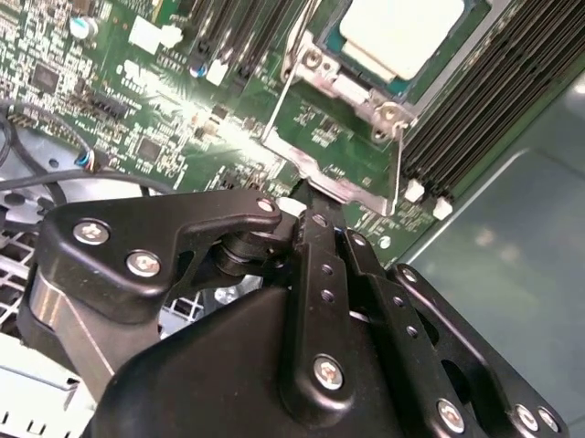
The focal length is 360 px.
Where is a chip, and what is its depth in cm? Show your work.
Position in the image: (46, 79)
Endpoints: (40, 90), (50, 69)
Span in the image = √((50 − 40)² + (90 − 69)²) = 23 px
Physical span ≈ 1.2 cm
Depth = focal length × physical span ÷ span in the image = 360 × 1.2 ÷ 23 = 18.8 cm
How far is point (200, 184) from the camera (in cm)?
20.7
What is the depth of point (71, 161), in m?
0.21
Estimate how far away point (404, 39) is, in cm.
16.0
